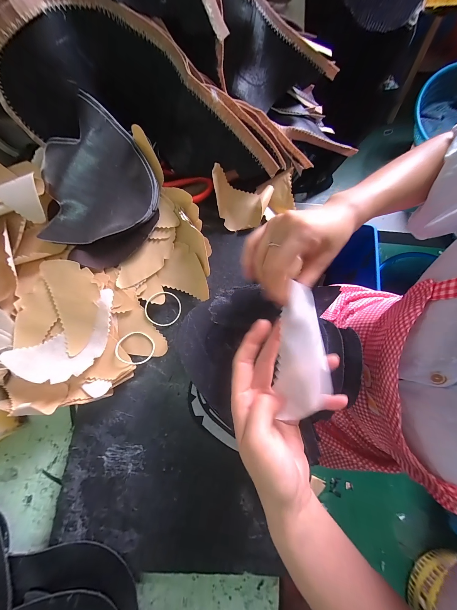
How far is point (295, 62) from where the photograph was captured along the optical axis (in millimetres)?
377

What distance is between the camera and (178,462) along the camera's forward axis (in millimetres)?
292

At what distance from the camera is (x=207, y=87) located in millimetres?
290

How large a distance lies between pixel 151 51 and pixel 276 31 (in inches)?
7.86

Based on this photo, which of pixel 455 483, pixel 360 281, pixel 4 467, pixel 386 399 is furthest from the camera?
pixel 360 281

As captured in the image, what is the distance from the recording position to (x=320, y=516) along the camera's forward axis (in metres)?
0.191

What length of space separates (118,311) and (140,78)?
33.8cm

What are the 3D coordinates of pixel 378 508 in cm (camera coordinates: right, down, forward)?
(62.8, 85.1, 92.4)

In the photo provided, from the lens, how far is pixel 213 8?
0.268 m

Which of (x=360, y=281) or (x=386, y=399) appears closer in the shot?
(x=386, y=399)

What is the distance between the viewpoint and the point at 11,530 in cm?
28.0

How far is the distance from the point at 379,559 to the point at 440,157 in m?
1.414

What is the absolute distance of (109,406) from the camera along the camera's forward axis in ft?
0.989

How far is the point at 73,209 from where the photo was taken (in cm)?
32.7

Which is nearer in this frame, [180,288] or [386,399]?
[386,399]

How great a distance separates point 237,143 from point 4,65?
0.281 m

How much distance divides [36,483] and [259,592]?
0.327 meters

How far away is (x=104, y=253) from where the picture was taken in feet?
1.095

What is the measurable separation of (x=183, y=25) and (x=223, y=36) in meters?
0.059

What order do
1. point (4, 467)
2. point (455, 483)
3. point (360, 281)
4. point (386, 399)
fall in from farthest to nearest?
point (360, 281) > point (4, 467) > point (386, 399) > point (455, 483)

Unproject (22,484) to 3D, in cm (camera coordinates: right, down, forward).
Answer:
(-27.9, 24.2, 29.8)

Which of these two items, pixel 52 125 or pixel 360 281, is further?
pixel 360 281

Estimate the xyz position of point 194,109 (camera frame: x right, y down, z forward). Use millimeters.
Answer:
(-48, -275, 311)
